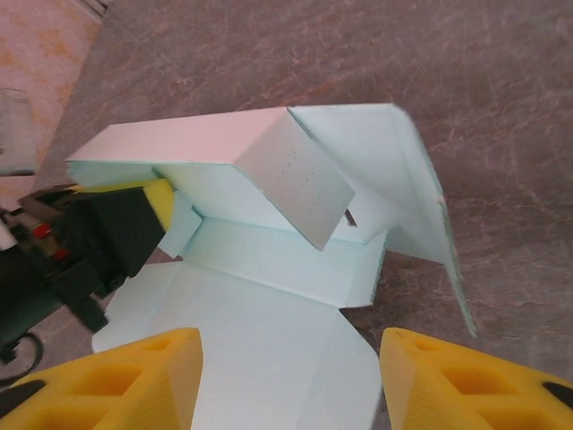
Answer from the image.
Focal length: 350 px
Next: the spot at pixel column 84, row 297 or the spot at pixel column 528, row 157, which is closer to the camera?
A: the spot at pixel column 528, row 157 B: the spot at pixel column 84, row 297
B
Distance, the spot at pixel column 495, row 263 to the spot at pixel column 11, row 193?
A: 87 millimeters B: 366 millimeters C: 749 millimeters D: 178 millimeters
C
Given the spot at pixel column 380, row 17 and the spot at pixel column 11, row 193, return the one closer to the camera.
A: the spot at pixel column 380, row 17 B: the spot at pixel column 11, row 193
A
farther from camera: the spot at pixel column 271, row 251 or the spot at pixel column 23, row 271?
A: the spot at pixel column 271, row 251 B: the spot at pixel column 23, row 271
A
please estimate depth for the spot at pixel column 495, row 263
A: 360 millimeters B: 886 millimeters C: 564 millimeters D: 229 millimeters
D
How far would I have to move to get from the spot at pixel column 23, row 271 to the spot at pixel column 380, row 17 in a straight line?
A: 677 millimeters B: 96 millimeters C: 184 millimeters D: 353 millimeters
D
